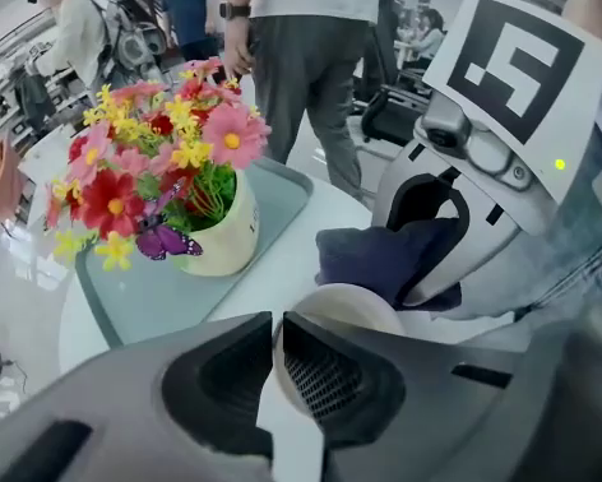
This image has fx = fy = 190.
Prompt: What is the distance between the camera and the spot at pixel (304, 140)? (Unit: inches) Number only.
Response: 58.4

Prompt: Depth check: which is nearer the camera, the spot at pixel (244, 162) or the spot at pixel (202, 306)?
Response: spot at pixel (244, 162)

Prompt: Say the depth of the spot at pixel (329, 205). (Unit: inches) Number only.
Response: 10.7

Prompt: Is the distance from the camera to the spot at pixel (256, 352) smaller than the distance from the camera to the spot at pixel (199, 283)? True or false?
Response: True.

Prompt: What's the z-distance of the spot at pixel (256, 138) from the camera? (Unit: inches) Number only.
Response: 3.5

